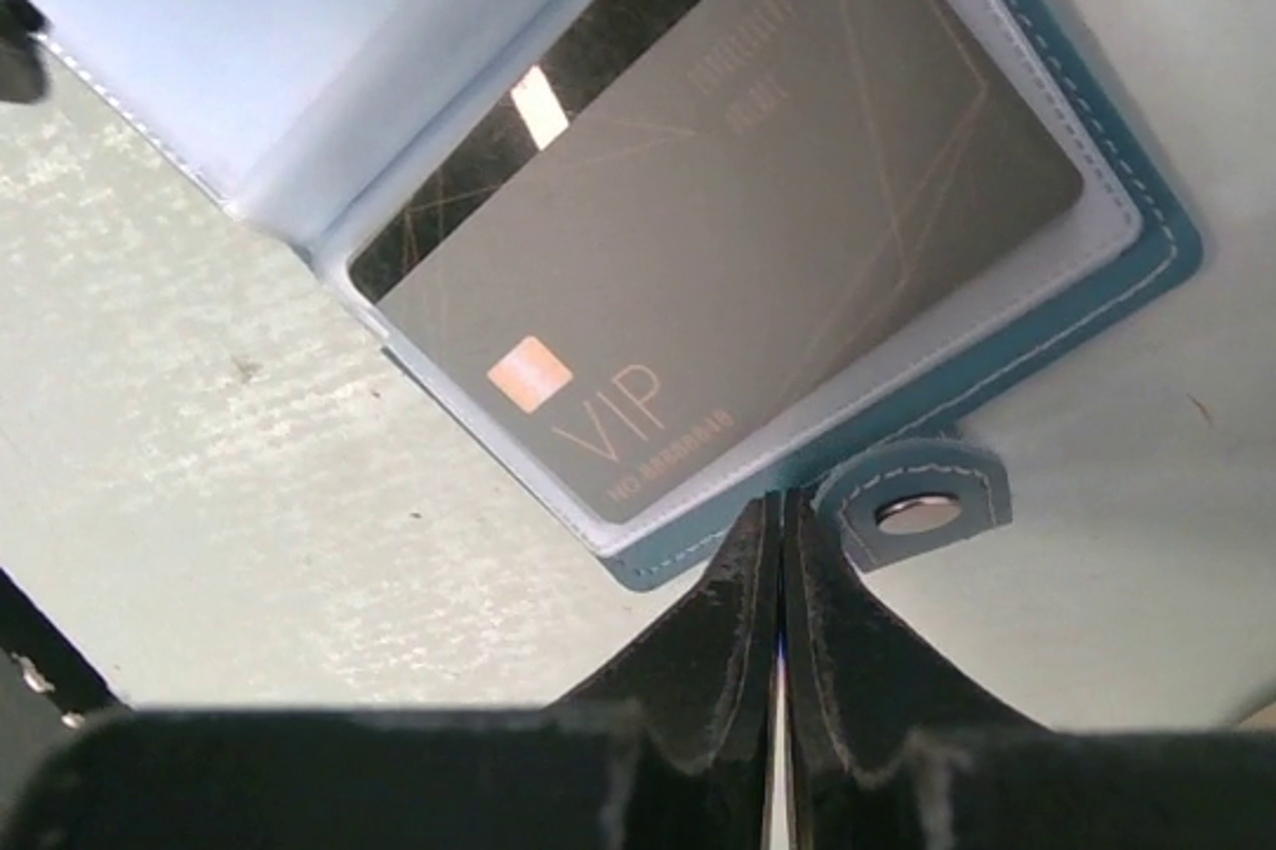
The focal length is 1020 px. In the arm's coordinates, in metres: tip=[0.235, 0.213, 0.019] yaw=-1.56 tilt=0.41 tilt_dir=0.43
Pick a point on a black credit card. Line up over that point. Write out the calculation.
Black credit card: pixel (763, 156)
Spot straight below the gripper: (790, 483)
Offset right in the image ≈ -0.001 m
Offset up in the image ≈ 0.055 m
Image right, in the arm's axes = (cos(yaw), sin(yaw)) = (cos(-1.56), sin(-1.56)) = (0.011, -1.000)
Image up, in the arm's axes = (-sin(yaw), cos(yaw)) = (1.000, 0.011)
Move = offset right * image right + offset up * image up = -0.001 * (0.011, -1.000) + 0.055 * (1.000, 0.011) = (0.055, 0.002) m
New position = tip + move = (0.235, 0.213) + (0.055, 0.002) = (0.290, 0.215) m
Distance to move = sqrt(0.055^2 + 0.002^2) = 0.055 m
Lined up before the move (within 0.02 m)? 0.055 >= 0.02, so no
